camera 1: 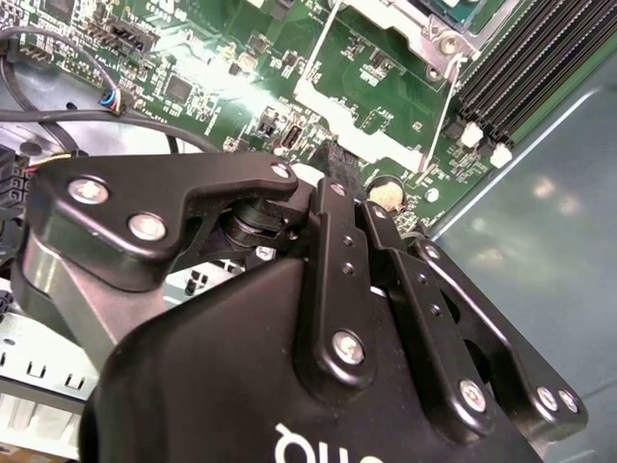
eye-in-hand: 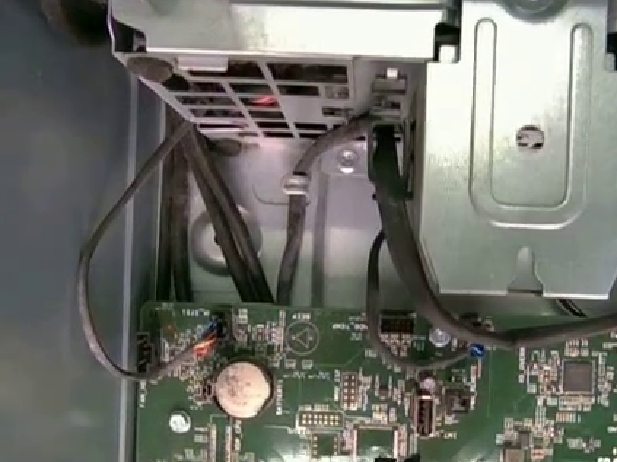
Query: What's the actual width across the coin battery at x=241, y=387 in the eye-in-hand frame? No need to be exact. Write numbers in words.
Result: twenty-one millimetres
